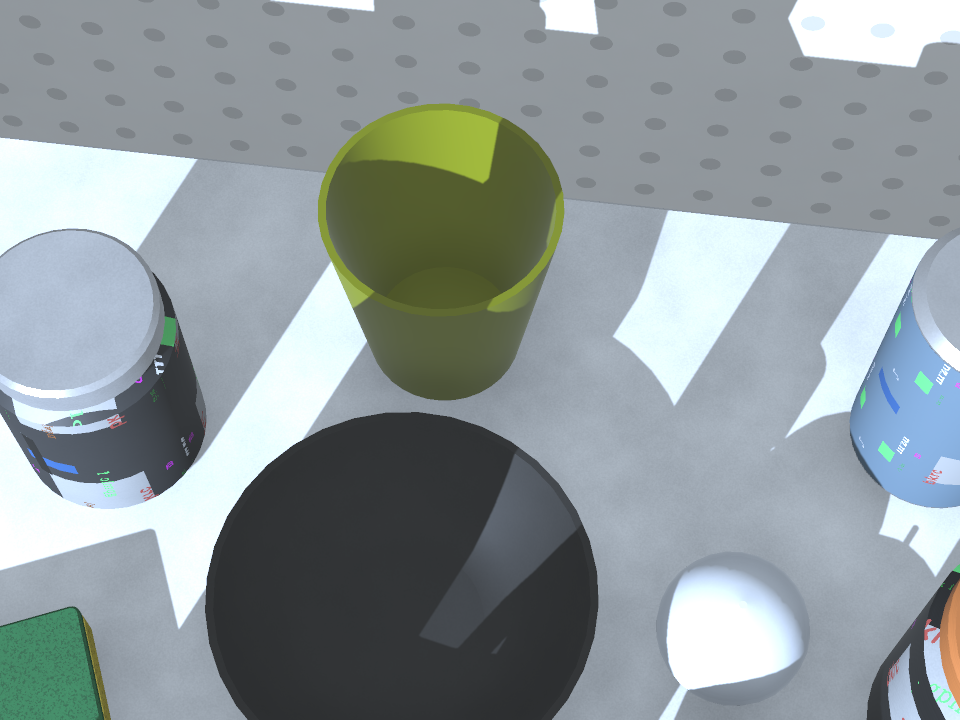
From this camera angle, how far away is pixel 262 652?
26.04 inches

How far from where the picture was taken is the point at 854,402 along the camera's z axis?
0.715 metres

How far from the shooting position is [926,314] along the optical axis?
23.98 inches

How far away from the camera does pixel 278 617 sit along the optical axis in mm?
674

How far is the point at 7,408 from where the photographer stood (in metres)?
0.628

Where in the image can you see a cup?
(442, 242)

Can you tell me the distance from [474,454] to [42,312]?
17.3 centimetres

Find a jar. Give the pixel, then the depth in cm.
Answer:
[95,370], 61.3 cm

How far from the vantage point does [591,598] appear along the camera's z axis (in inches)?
25.50

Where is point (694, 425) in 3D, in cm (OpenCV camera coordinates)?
(8.8, 2.7, 72.2)

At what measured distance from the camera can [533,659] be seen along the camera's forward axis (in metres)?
0.664

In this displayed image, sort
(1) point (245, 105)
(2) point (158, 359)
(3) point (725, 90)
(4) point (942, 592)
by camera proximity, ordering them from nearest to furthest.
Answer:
(4) point (942, 592) → (2) point (158, 359) → (3) point (725, 90) → (1) point (245, 105)

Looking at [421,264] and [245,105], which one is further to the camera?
[245,105]

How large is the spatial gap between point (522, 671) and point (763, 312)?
0.625ft

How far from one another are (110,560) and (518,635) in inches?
6.47

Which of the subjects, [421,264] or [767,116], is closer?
[421,264]

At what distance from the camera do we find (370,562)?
0.692 meters

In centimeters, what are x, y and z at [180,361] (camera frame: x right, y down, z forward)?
(-11.1, 0.1, 65.4)

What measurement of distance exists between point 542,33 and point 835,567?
348 mm
